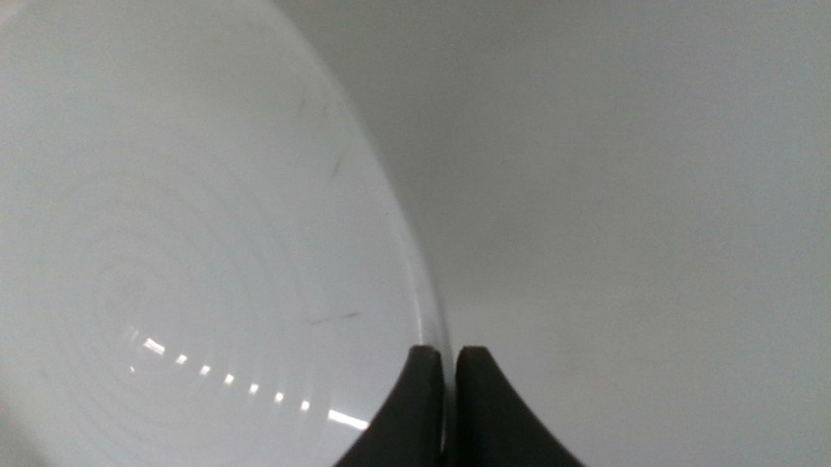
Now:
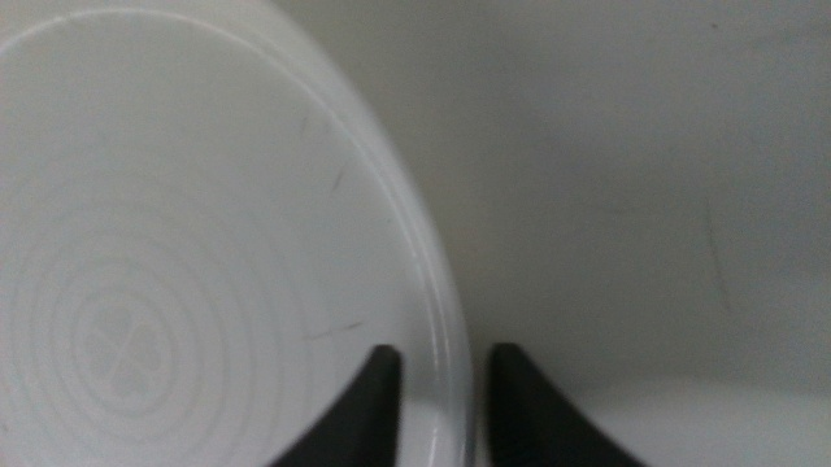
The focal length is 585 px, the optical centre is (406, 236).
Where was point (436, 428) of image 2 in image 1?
out of view
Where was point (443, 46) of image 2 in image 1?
out of view
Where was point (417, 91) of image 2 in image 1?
out of view
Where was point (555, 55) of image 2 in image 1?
out of view
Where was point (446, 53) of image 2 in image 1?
out of view
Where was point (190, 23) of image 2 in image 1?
out of view
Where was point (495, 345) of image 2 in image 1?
on the gripper
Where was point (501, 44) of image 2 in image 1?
out of view
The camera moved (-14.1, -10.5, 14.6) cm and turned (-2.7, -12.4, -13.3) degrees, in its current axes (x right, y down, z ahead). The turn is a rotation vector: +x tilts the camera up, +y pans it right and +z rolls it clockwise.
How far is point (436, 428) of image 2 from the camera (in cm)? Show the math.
Same point in image 1: out of view, so can't triangulate
Estimated depth ≈ 13.0 cm
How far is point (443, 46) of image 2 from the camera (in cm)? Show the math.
Same point in image 1: out of view, so can't triangulate
Estimated depth ≈ 12.0 cm
